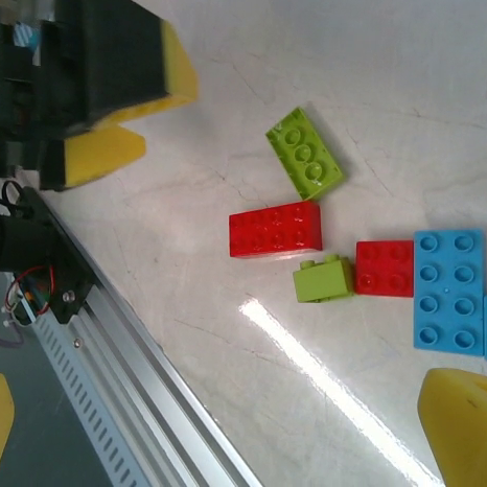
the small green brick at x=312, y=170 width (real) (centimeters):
3.1
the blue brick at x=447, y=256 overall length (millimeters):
62
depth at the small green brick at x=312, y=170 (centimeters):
28.0
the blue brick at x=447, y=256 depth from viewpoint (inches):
8.4
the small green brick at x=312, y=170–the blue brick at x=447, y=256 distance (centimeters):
10.2
